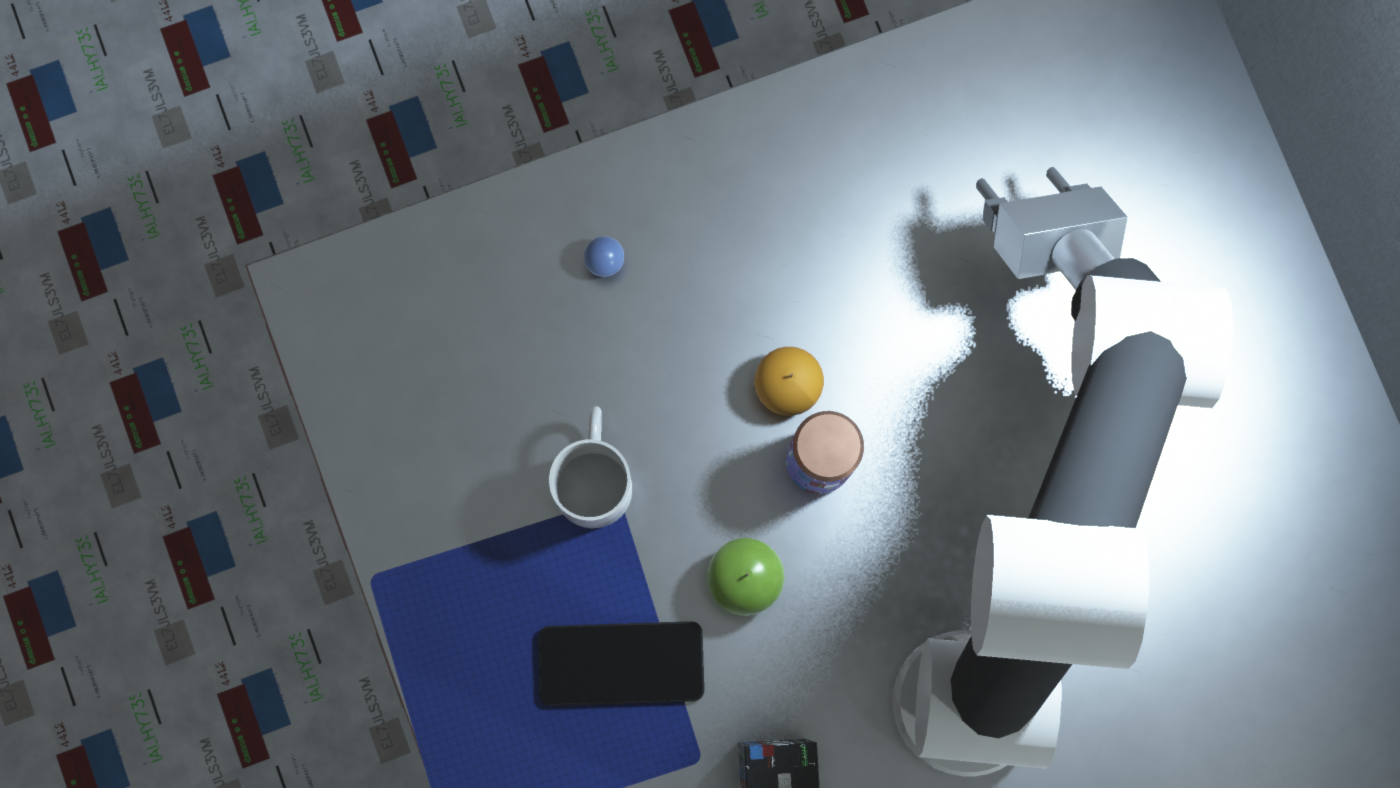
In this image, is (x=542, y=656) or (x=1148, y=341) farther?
(x=542, y=656)

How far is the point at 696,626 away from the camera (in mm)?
1970

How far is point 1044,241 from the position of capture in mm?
1838

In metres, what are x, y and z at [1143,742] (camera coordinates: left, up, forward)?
(-0.426, -0.335, 1.969)

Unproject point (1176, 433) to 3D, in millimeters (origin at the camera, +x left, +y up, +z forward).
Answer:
(-468, -39, 2013)

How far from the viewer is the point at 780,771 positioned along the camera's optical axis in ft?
5.907

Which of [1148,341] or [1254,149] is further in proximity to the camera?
[1254,149]

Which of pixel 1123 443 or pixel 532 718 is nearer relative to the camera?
pixel 1123 443

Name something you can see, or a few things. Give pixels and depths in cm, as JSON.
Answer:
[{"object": "mug", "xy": [591, 479], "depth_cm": 199.3}, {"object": "ball", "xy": [604, 256], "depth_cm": 198.9}]

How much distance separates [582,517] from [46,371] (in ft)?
3.915

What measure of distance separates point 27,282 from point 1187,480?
1630mm

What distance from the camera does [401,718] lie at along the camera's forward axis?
8.961 ft

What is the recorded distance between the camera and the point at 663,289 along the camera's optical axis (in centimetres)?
202.6

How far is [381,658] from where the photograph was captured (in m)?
2.742

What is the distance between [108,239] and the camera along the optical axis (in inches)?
111.01

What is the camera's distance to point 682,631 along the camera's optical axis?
196.9 cm

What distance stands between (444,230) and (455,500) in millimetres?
269

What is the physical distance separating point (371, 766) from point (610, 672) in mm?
867
